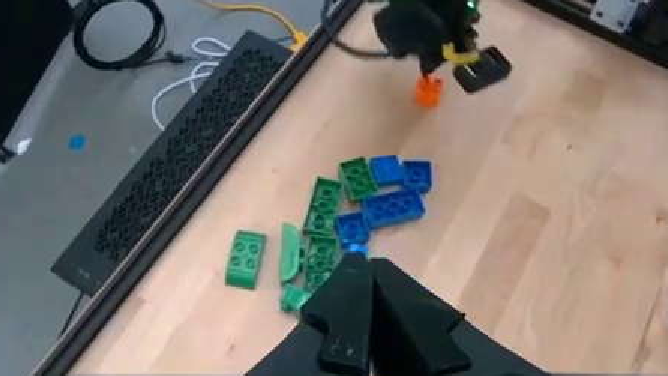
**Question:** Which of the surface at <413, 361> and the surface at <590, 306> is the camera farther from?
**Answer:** My answer is the surface at <590, 306>.

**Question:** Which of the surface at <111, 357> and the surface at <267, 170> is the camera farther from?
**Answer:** My answer is the surface at <267, 170>.

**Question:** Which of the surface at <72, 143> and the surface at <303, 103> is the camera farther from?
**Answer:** My answer is the surface at <72, 143>.

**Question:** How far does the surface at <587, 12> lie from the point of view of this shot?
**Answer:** Maybe 688 mm.

